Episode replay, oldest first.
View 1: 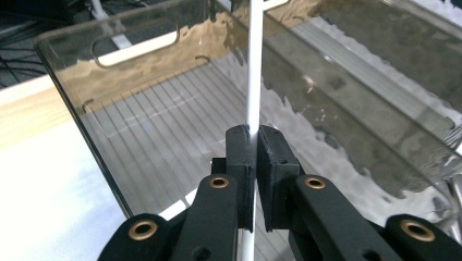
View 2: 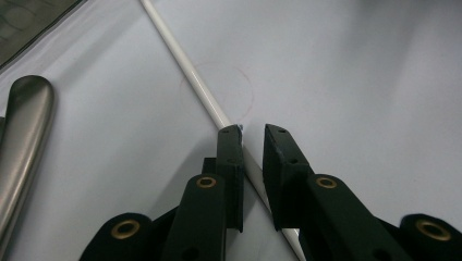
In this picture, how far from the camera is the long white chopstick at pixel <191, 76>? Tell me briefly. Roughly 127 mm.
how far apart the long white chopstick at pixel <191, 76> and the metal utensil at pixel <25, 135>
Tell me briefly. That's roughly 78 mm.
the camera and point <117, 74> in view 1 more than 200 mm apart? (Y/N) Y
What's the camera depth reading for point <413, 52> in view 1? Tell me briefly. Estimated at 282 mm.
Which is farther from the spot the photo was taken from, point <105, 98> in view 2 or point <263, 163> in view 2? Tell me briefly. Point <105, 98> in view 2.
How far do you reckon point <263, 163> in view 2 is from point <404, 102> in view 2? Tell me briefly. It comes to 104 mm.
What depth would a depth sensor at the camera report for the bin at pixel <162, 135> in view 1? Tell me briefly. Close to 226 mm.
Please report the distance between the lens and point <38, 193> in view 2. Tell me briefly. 98 mm, roughly.
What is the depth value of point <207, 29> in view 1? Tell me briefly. Depth: 257 mm.
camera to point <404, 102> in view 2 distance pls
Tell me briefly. I'd estimate 138 mm.
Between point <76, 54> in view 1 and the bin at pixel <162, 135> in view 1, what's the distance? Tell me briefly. Around 100 mm, point to point.
